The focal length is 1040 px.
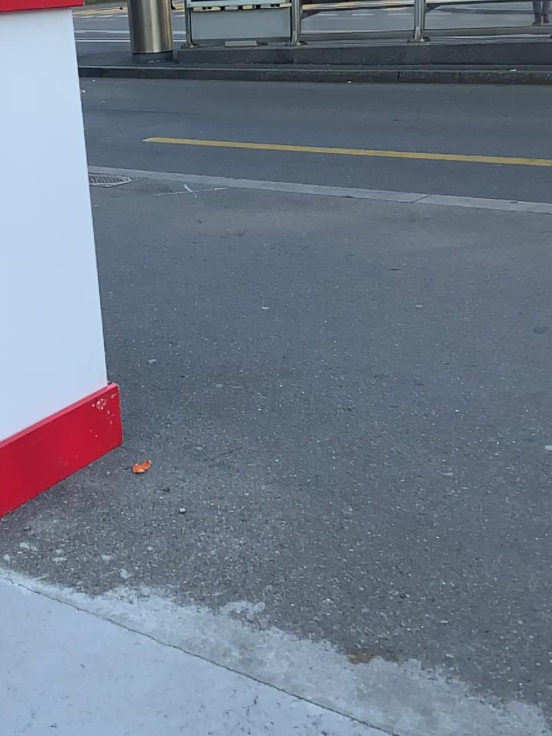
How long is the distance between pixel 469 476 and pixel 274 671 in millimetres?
764

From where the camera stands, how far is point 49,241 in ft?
6.79

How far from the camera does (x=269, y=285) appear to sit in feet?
11.8

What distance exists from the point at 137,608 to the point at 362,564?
408mm

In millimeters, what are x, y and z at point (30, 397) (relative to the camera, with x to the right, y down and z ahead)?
(-500, 62, 2093)

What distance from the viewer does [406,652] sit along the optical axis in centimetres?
165

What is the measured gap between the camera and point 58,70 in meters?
1.99

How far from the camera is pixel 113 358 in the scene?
116 inches

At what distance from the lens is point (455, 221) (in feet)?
14.5

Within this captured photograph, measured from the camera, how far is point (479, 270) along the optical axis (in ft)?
12.2

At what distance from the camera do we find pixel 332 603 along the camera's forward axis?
177 cm

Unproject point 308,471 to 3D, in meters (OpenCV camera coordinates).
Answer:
(0.07, 0.22, 2.25)

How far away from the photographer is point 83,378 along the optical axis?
2238 mm

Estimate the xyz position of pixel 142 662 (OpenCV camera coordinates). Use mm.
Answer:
(-209, 457, 1641)
